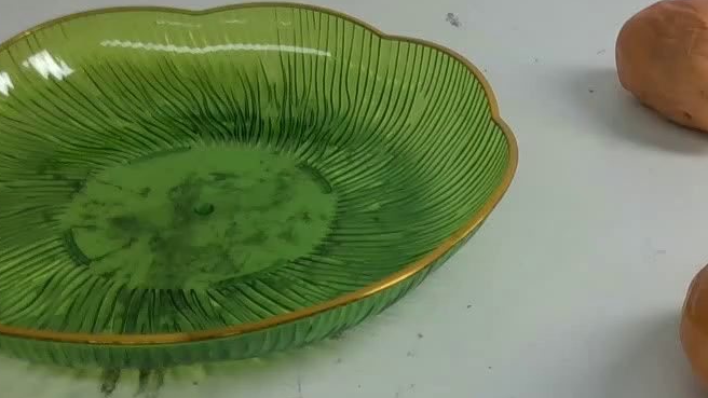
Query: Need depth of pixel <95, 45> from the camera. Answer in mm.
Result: ~473 millimetres
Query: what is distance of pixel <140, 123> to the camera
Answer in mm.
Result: ~466 millimetres
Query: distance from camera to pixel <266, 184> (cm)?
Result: ~43.5 centimetres
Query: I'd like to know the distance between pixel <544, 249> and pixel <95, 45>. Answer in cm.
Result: ~22.7 centimetres
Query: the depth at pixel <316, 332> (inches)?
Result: ~12.6 inches
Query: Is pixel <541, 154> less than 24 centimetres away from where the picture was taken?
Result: nope
